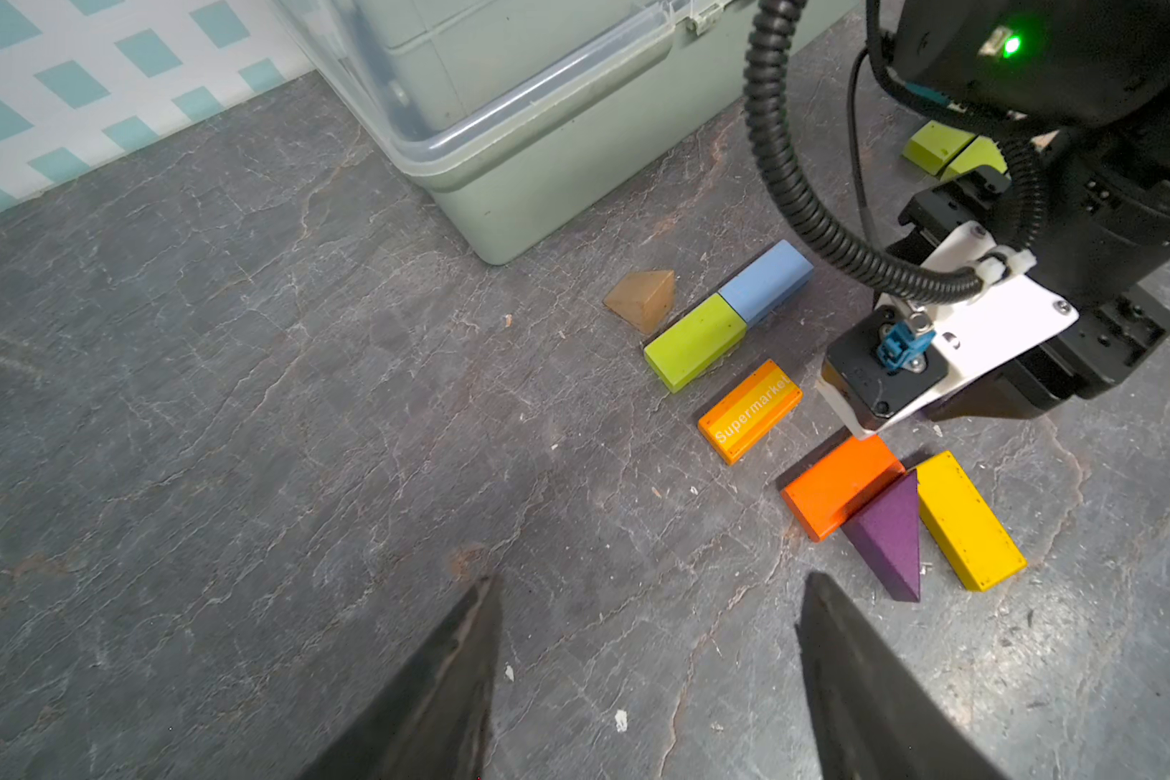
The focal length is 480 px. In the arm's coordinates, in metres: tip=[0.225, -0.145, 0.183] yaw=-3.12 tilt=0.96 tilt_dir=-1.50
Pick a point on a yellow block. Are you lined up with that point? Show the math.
Yellow block: at (983, 554)
Where the gripper would land, going straight down: (672, 608)
Error right in the picture ≈ 0.156 m
Error up in the picture ≈ 0.022 m
Picture right, in the arm's axes = (cos(yaw), sin(yaw)) = (cos(-3.12), sin(-3.12)) = (-1.000, -0.022)
Picture up, in the arm's axes = (-sin(yaw), cos(yaw)) = (0.022, -1.000)
Move = error right × picture right + error up × picture up = 0.156 × (-1.000, -0.022) + 0.022 × (0.022, -1.000) = (-0.156, -0.025) m
Goal = tip + move = (0.225, -0.145) + (-0.156, -0.025) = (0.069, -0.170) m
Distance to move = √((-0.156)² + (-0.025)²) = 0.158 m
Lined up (within 0.02 m)? 0.158 ≥ 0.02, so no
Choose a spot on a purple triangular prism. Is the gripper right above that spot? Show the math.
Purple triangular prism: at (882, 530)
Where the gripper would land, going straight down: (672, 608)
Error right in the picture ≈ 0.104 m
Error up in the picture ≈ 0.031 m
Picture right, in the arm's axes = (cos(yaw), sin(yaw)) = (cos(-3.12), sin(-3.12)) = (-1.000, -0.022)
Picture up, in the arm's axes = (-sin(yaw), cos(yaw)) = (0.022, -1.000)
Move = error right × picture right + error up × picture up = 0.104 × (-1.000, -0.022) + 0.031 × (0.022, -1.000) = (-0.103, -0.033) m
Goal = tip + move = (0.225, -0.145) + (-0.103, -0.033) = (0.122, -0.178) m
Distance to move = √((-0.103)² + (-0.033)²) = 0.108 m
Lined up (within 0.02 m)? 0.108 ≥ 0.02, so no
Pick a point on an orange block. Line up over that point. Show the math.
Orange block: at (859, 470)
Where the gripper would land, going straight down: (672, 608)
Error right in the picture ≈ 0.102 m
Error up in the picture ≈ 0.062 m
Picture right, in the arm's axes = (cos(yaw), sin(yaw)) = (cos(-3.12), sin(-3.12)) = (-1.000, -0.022)
Picture up, in the arm's axes = (-sin(yaw), cos(yaw)) = (0.022, -1.000)
Move = error right × picture right + error up × picture up = 0.102 × (-1.000, -0.022) + 0.062 × (0.022, -1.000) = (-0.101, -0.064) m
Goal = tip + move = (0.225, -0.145) + (-0.101, -0.064) = (0.124, -0.209) m
Distance to move = √((-0.101)² + (-0.064)²) = 0.120 m
Lined up to begin with (within 0.02 m)? 0.120 ≥ 0.02, so no
